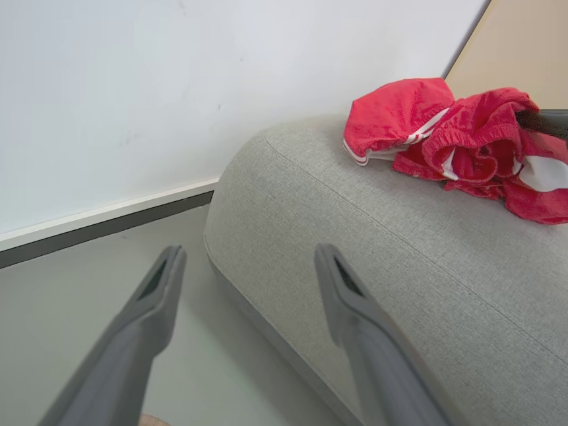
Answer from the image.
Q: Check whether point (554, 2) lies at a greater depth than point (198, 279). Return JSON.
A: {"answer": true}
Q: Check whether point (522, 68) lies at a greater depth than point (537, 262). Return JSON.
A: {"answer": true}
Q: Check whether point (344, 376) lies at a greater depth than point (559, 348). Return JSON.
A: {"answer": true}
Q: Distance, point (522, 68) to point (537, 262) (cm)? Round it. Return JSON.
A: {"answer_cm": 127}
